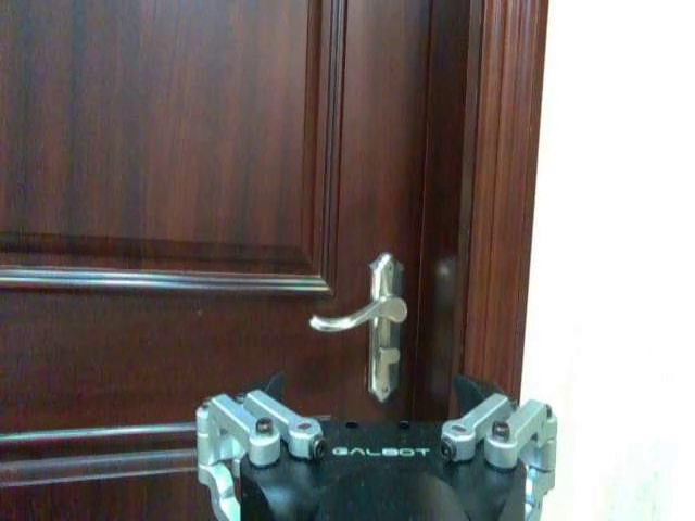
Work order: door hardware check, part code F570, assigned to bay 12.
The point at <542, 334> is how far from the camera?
40.0 centimetres
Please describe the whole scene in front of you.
A closed, dark reddish-brown door with raised panels fills most of the view, with a silver lever handle on a decorative plate near its right edge. A matching frame borders the door, and a plain white wall is to the right. At the bottom is my black and silver gripper, marked GALBOT.
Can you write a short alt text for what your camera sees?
A robot gripper in front of a dark reddish-brown paneled door with a silver lever handle.
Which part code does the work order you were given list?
F570
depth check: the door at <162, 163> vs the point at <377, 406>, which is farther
The point at <377, 406>
